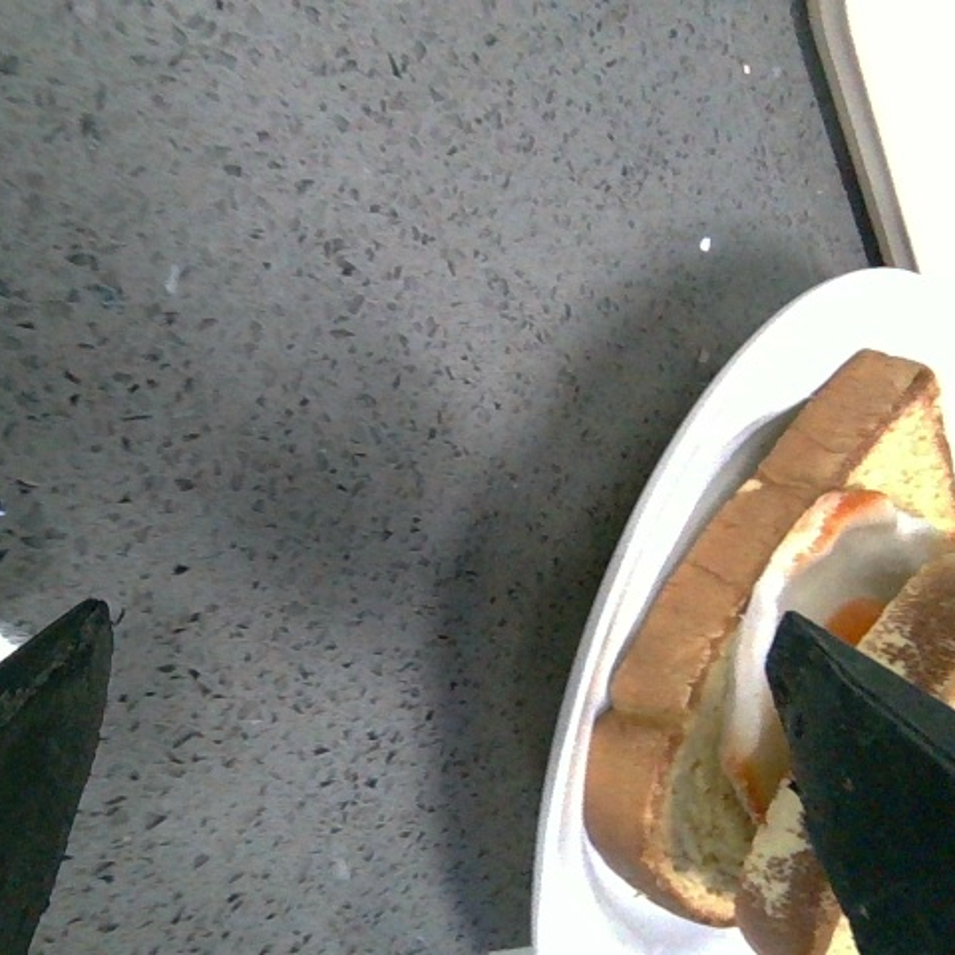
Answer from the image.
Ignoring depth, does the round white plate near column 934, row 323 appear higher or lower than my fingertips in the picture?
Higher
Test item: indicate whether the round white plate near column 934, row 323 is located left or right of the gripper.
Right
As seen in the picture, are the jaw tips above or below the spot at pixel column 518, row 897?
Above
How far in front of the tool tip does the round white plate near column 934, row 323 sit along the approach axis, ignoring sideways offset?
Approximately 117 mm
